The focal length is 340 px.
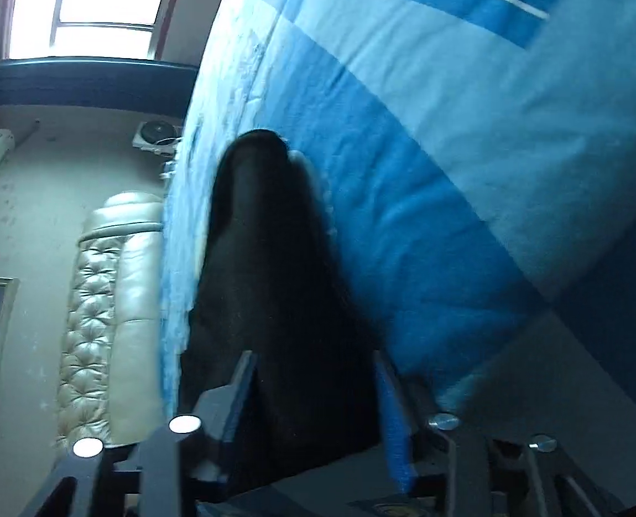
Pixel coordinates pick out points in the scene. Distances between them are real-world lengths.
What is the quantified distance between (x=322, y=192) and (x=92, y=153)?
3.046 meters

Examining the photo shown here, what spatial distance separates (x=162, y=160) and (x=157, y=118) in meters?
0.519

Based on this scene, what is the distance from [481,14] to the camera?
0.067 metres

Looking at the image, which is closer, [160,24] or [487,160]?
[487,160]

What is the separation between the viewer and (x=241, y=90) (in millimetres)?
331

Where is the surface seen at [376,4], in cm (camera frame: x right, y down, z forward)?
(2.4, -10.8, 11.3)

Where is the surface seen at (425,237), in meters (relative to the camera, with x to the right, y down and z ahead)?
(0.030, -0.006, 0.093)

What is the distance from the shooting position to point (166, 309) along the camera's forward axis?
1357mm

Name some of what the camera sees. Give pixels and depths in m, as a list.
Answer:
- dark cloth (270, 246): 0.143 m

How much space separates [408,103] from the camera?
0.098 metres

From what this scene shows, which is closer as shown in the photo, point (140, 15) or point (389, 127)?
point (389, 127)

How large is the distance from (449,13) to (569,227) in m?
0.073

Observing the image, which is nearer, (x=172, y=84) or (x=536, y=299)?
(x=536, y=299)

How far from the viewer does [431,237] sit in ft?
0.298

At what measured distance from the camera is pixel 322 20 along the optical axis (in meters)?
0.159

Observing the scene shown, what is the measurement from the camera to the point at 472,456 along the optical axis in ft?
0.202

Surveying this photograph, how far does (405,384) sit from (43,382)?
187.3cm

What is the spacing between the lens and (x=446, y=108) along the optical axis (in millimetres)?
84
